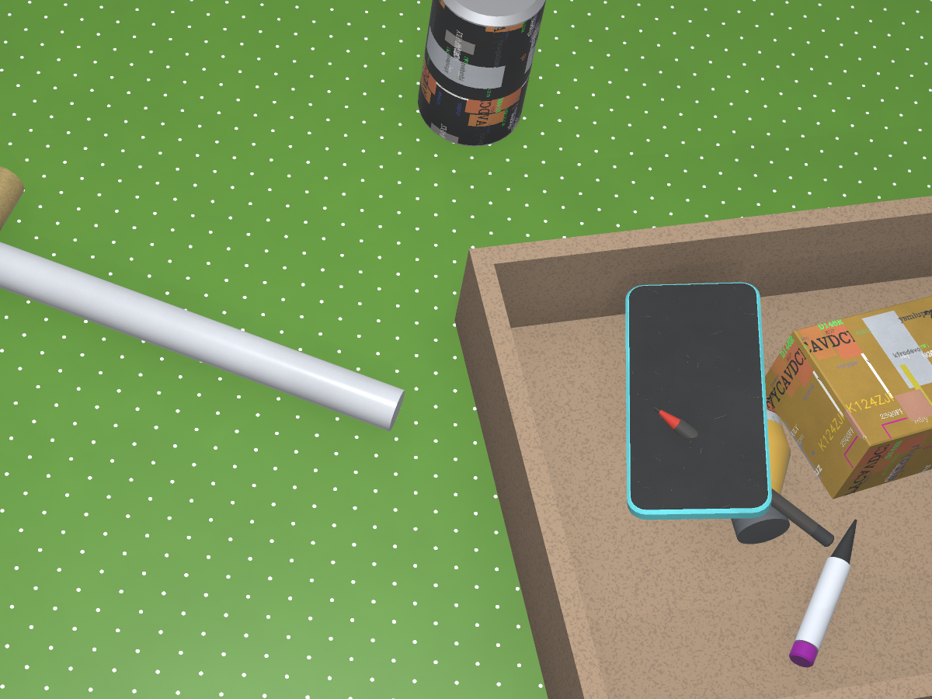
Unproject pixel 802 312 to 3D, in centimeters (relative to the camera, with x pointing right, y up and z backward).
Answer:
(20.4, 2.2, -123.7)

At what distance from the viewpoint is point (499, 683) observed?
1.092m

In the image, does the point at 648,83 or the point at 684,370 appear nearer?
the point at 684,370

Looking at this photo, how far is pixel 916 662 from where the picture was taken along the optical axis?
112.3 cm

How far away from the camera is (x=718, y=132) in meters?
1.307

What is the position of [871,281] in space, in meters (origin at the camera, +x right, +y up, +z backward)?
(0.249, 0.042, -1.253)

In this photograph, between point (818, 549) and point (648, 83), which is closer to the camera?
point (818, 549)

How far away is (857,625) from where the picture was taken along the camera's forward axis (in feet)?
3.710

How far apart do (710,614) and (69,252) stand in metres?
0.428

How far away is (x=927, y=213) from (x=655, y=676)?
12.63 inches

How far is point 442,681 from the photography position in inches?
42.87

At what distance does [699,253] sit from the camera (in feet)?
3.874

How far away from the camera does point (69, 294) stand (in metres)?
1.162

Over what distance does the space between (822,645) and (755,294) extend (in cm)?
19.8

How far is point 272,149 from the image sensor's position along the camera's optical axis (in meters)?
1.260

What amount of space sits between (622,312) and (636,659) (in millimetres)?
222

